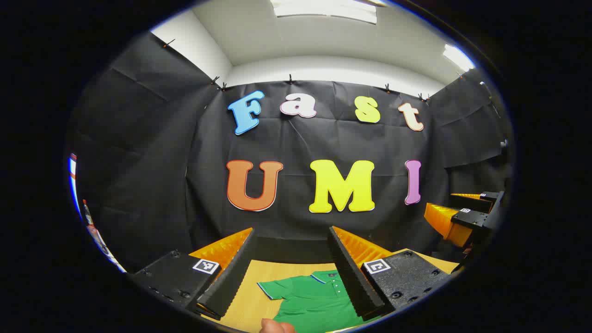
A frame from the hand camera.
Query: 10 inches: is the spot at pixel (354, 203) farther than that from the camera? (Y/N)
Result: Y
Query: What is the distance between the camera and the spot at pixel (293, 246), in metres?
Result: About 0.591 metres from the camera.
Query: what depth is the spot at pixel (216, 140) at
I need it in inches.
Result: Roughly 30.0 inches.
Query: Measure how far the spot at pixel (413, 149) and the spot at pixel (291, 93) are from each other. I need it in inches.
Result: roughly 36.6 inches
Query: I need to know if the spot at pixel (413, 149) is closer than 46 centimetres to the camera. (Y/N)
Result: N
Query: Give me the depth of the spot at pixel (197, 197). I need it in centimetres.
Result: It's about 62.0 centimetres away.
